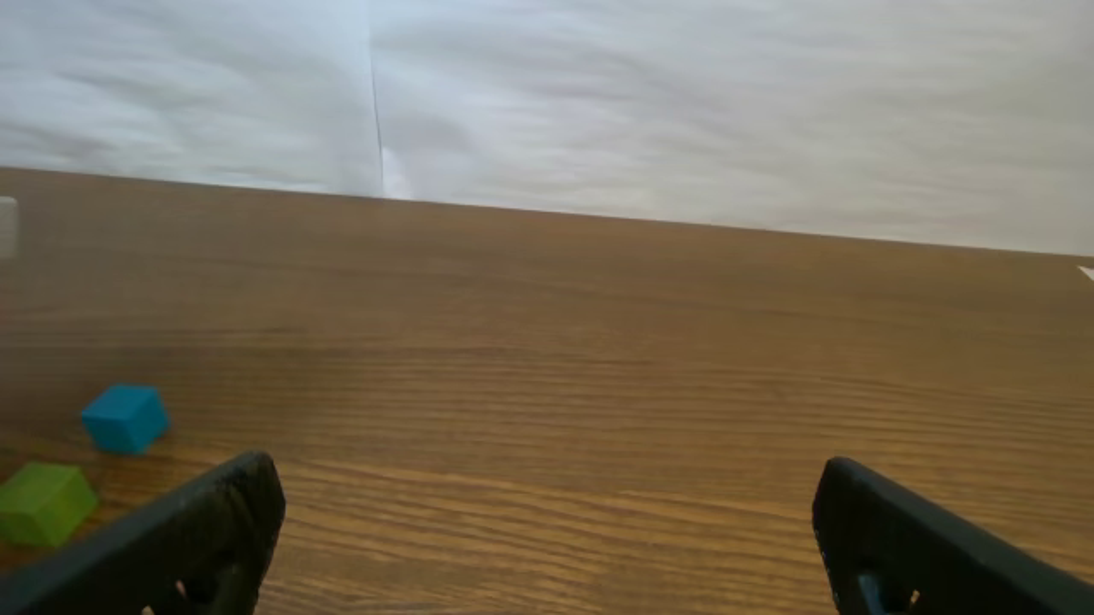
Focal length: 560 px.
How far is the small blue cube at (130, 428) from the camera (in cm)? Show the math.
Actual size ≈ 4.2 cm
Opposite edges: (110, 387), (142, 451)
Size in the image = √((142 − 110)² + (451 − 387)²) = 72 px
Distance = focal length × actual size ÷ size in the image = 560 × 4.2 ÷ 72 = 32.7 cm
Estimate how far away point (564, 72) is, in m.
0.557
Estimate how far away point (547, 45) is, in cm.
54.5
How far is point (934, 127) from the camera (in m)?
0.547
